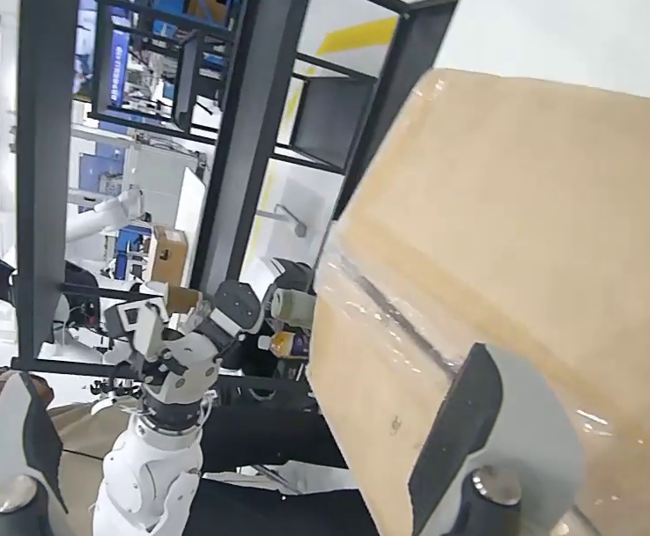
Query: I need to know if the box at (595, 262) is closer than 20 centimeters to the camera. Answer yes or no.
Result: yes
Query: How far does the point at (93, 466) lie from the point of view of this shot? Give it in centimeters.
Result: It's roughly 67.3 centimeters from the lens.
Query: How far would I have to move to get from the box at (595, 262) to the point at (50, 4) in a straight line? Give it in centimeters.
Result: ~70.9 centimeters
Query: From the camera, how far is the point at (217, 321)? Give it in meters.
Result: Depth: 0.420 meters.
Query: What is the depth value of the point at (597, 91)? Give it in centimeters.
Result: Approximately 17.9 centimeters.
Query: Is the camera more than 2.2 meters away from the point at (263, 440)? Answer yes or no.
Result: no
